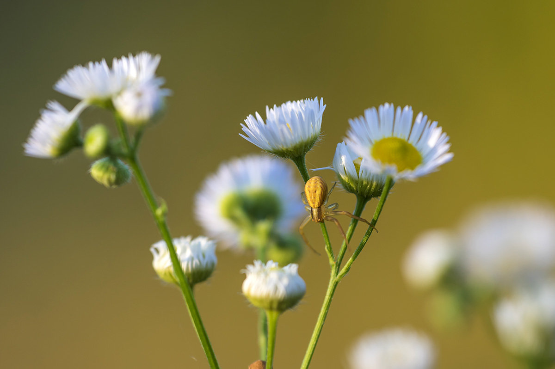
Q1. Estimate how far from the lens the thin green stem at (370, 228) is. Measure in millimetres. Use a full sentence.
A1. The range from the camera to the thin green stem at (370, 228) is 98 millimetres.

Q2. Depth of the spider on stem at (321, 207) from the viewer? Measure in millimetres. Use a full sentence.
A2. The spider on stem at (321, 207) appears at a camera distance of 125 millimetres.

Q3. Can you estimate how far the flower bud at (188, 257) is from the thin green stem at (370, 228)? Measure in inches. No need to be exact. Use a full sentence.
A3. The real-world distance between the thin green stem at (370, 228) and the flower bud at (188, 257) is approximately 1 inch.

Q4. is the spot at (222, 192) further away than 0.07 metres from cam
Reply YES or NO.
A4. YES.

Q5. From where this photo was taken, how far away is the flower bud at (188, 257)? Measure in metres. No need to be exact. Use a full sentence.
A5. From the viewpoint of this photo, the flower bud at (188, 257) is 0.11 metres away.

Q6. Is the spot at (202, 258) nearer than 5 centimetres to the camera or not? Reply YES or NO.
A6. NO.

